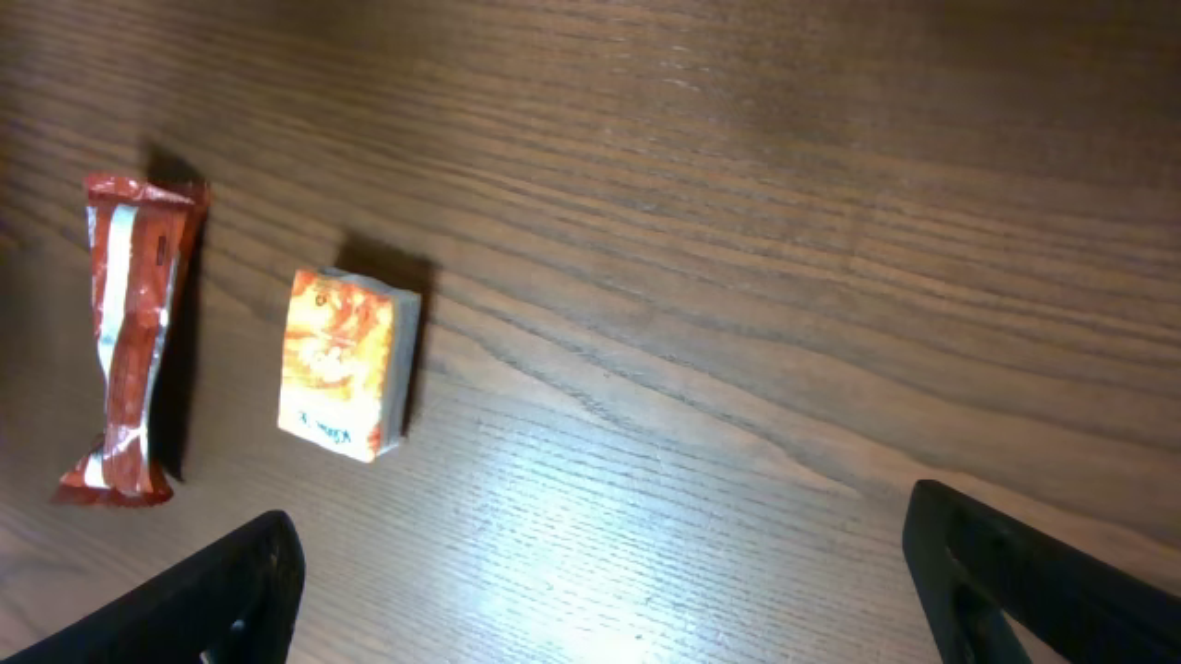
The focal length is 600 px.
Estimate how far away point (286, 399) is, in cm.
26.1
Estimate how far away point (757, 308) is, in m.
0.23
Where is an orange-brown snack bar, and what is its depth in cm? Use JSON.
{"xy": [351, 332], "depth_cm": 24.9}
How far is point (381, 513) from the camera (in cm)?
29.4
